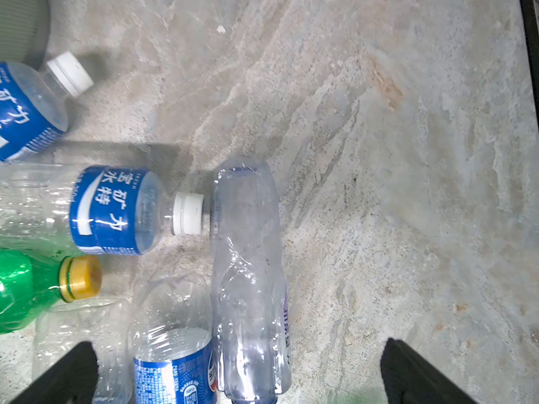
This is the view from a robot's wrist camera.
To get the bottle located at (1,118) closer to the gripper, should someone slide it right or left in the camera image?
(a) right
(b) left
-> (a)
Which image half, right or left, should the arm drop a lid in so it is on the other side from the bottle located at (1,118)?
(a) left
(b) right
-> (b)
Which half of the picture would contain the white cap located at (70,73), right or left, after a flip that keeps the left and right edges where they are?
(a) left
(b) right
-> (a)
